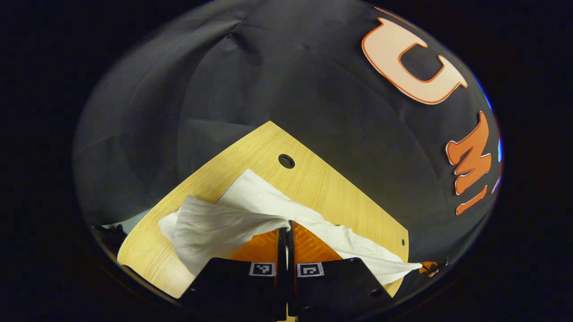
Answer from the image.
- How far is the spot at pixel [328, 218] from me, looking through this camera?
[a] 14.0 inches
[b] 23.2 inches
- a
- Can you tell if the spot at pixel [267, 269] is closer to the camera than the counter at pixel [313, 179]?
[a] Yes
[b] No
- a
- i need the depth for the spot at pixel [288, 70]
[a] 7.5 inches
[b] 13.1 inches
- b
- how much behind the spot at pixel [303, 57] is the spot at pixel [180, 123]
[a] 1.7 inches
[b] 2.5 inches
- b
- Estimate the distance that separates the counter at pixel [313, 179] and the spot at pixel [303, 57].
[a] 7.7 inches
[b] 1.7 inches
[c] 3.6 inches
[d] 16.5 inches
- d
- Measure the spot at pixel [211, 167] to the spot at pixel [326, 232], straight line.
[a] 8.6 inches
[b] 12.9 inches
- b
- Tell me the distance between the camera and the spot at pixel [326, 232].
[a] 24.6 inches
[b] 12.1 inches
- b
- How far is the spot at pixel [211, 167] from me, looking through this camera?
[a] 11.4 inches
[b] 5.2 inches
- a
